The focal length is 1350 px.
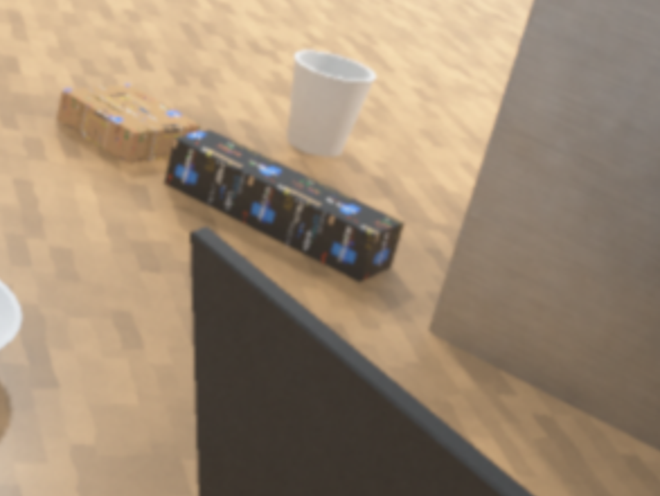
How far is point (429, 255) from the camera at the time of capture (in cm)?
105.7

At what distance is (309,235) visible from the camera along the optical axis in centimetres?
99.0

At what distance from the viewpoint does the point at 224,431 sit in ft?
1.80

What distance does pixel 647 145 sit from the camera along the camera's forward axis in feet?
2.69

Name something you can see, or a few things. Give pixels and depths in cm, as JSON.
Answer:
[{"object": "box", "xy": [284, 204], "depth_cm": 99.6}]

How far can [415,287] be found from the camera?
995mm

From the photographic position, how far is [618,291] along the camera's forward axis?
85.0 cm

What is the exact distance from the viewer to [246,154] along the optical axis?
104.4cm
